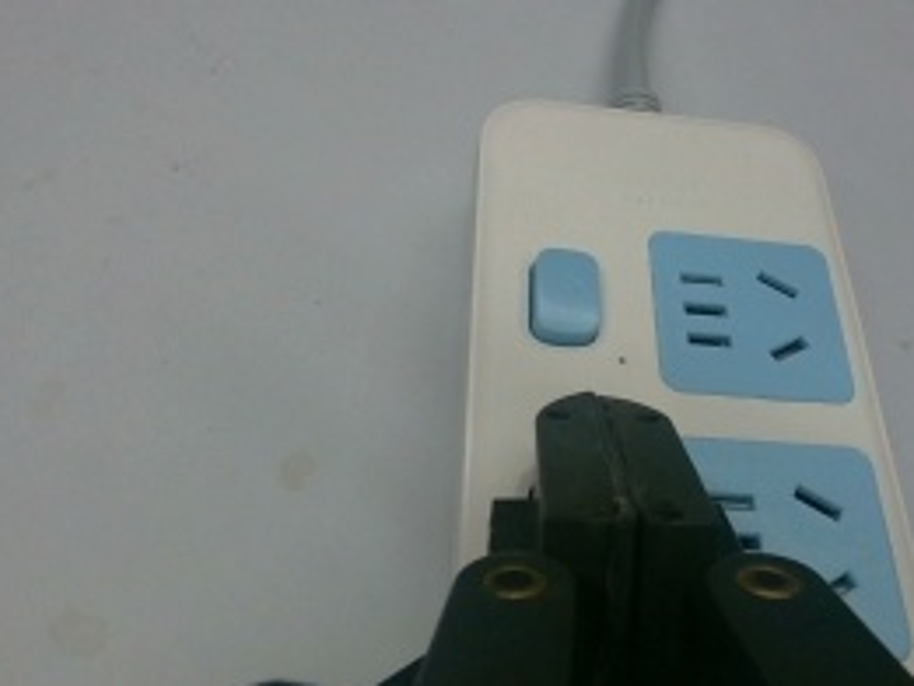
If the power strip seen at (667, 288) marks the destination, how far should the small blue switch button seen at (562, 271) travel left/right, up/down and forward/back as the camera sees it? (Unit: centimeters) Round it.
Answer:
2 centimeters right / 0 centimeters down / 0 centimeters forward
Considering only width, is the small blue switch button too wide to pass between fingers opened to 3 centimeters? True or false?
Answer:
false
